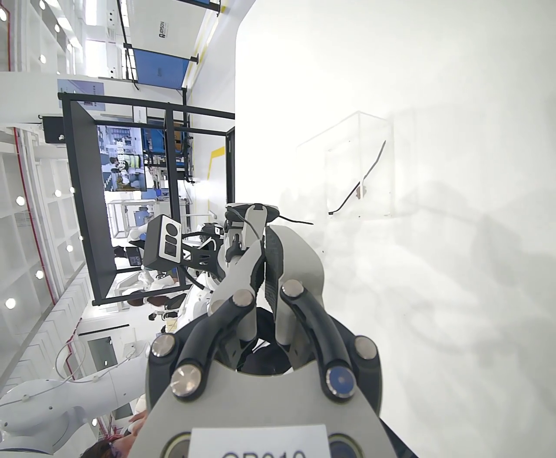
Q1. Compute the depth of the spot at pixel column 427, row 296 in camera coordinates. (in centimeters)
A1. 17.4cm.

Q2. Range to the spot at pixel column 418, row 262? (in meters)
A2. 0.179m.

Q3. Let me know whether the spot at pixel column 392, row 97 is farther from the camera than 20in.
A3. No.

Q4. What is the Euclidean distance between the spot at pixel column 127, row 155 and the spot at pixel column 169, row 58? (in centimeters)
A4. 172.6cm.

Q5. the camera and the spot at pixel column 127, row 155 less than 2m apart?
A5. No.

